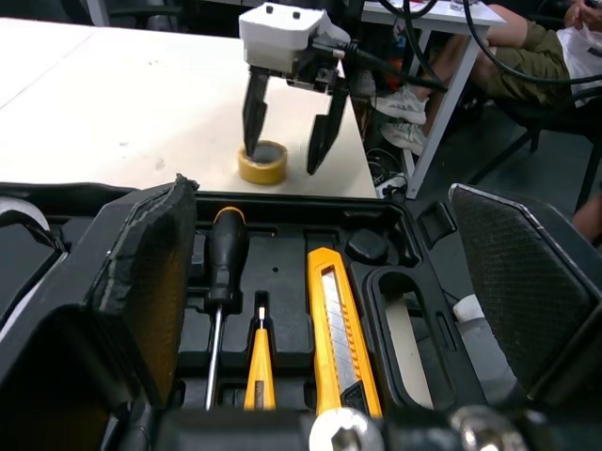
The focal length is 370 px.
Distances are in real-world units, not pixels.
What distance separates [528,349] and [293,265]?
180mm

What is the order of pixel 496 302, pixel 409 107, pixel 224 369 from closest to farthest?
pixel 496 302 → pixel 224 369 → pixel 409 107

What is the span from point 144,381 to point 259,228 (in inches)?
8.40

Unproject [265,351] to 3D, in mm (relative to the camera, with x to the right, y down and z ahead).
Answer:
(-19, 69, 200)

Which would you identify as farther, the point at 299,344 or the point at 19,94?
the point at 19,94

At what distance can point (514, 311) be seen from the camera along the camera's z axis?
0.240ft

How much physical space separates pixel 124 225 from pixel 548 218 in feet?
0.254

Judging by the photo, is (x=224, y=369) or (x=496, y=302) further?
(x=224, y=369)

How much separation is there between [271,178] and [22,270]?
0.203 metres

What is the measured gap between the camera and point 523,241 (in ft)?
0.228

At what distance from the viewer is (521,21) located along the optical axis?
1.276 metres

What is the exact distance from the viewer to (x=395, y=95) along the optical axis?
141.3 cm

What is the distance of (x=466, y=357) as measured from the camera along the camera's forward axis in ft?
0.647

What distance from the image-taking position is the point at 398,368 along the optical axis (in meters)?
0.191

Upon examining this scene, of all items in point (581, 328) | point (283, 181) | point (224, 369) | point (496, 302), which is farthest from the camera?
point (283, 181)

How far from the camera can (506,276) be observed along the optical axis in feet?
0.247

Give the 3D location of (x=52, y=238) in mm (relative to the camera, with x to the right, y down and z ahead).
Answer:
(-144, 8, 212)

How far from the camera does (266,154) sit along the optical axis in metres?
0.346

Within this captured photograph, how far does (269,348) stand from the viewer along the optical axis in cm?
20.5

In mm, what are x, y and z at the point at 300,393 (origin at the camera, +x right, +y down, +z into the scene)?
(-1, 90, 197)

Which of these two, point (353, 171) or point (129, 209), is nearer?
point (129, 209)

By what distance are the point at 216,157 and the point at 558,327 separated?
0.349 metres

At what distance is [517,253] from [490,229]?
0.037ft
